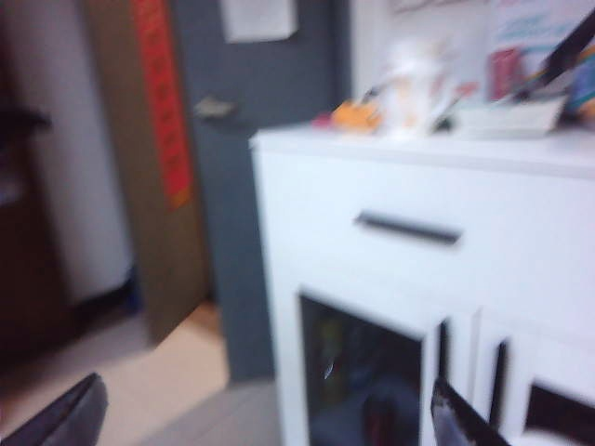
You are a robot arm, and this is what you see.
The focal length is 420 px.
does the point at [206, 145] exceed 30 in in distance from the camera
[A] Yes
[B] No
[A] Yes
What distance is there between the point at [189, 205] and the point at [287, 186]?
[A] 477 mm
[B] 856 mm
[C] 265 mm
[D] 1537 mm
[D] 1537 mm
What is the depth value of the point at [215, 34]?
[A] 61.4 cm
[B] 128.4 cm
[B] 128.4 cm
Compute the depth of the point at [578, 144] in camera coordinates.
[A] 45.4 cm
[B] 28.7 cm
[A] 45.4 cm
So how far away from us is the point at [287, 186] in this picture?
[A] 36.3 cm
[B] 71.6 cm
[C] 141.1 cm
[B] 71.6 cm
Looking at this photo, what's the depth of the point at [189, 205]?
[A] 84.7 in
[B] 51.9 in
[A] 84.7 in
